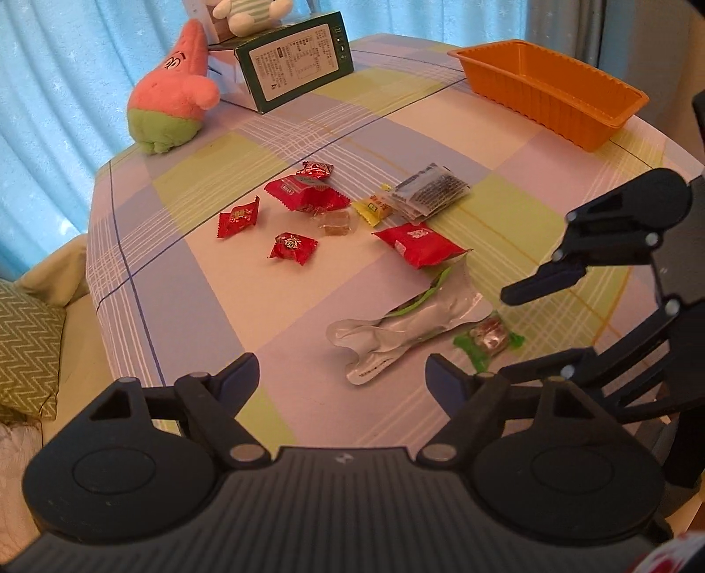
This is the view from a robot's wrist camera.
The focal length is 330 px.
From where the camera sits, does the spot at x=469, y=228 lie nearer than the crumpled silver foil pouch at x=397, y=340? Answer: No
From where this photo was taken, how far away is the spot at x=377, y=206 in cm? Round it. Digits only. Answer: 29
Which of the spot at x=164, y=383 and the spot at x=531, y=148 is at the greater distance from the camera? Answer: spot at x=531, y=148
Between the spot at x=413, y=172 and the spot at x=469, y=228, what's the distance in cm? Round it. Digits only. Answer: 9
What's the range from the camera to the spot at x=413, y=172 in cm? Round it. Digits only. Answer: 33
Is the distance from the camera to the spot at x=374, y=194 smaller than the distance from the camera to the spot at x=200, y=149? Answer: Yes
